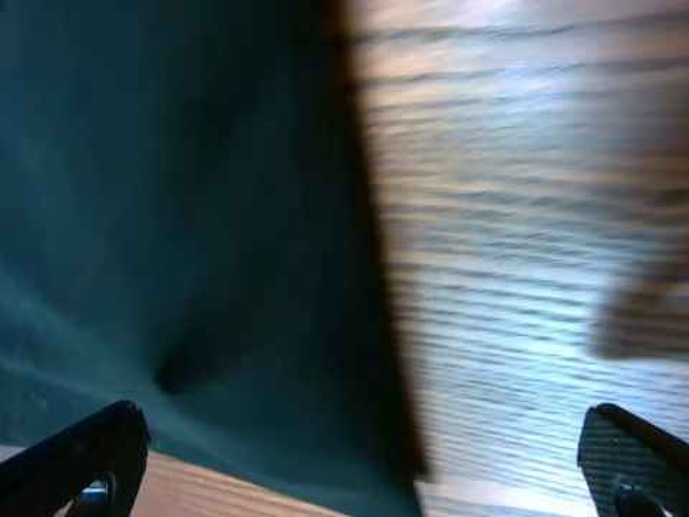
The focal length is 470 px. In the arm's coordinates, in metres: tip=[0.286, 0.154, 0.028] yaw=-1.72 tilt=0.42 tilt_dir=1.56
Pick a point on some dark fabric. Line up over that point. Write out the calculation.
Dark fabric: pixel (142, 266)
Going straight down, the gripper lands at: (422, 325)
Gap right in the picture ~ -0.091 m
Gap up in the picture ~ 0.002 m
Picture right, in the arm's axes = (cos(yaw), sin(yaw)) = (cos(-1.72), sin(-1.72)) = (-0.149, -0.989)
Picture up, in the arm's axes = (-sin(yaw), cos(yaw)) = (0.989, -0.149)
Move = gap right * picture right + gap up * picture up = -0.091 * (-0.149, -0.989) + 0.002 * (0.989, -0.149) = (0.016, 0.090) m
Target = tip + move = (0.286, 0.154) + (0.016, 0.090) = (0.302, 0.244) m
Distance to move = sqrt(0.016**2 + 0.090**2) = 0.091 m
Lined up before moving (within 0.02 m)? 0.091 >= 0.02, so no
